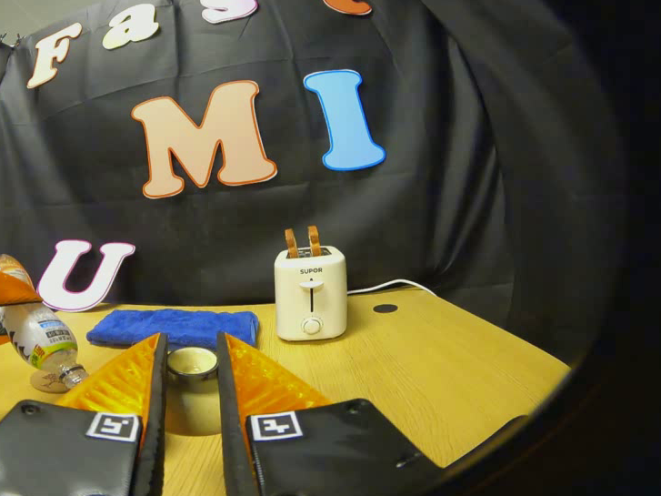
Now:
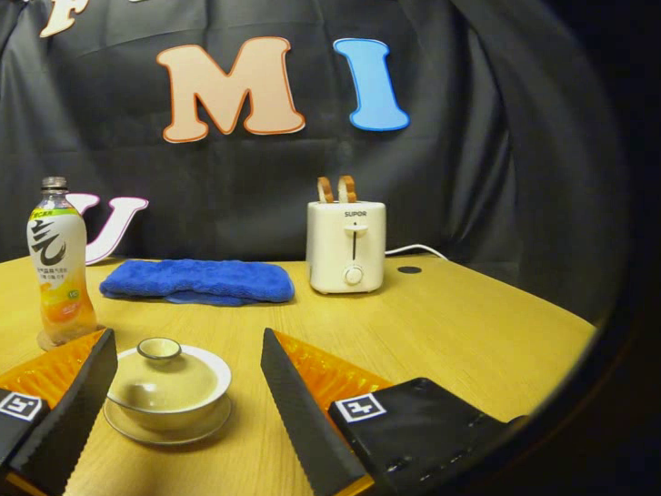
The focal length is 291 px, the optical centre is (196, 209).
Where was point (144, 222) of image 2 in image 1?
[132, 267]
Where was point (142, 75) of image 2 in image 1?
[121, 128]
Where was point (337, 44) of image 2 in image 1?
[307, 79]
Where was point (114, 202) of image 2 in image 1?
[104, 248]
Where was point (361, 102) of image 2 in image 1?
[333, 141]
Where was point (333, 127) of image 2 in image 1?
[306, 171]
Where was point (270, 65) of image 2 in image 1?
[240, 113]
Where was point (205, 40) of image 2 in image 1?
[177, 89]
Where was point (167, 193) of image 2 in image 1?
[152, 242]
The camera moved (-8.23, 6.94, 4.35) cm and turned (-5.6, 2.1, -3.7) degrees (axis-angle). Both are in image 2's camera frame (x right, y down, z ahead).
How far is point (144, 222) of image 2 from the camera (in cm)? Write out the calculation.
Same point in image 1: (132, 267)
Lens distortion: too large to triangulate
Depth by eye: about 80.4 cm
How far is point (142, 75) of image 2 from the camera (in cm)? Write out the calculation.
Same point in image 1: (121, 128)
Lens distortion: too large to triangulate
Depth by eye: about 77.3 cm
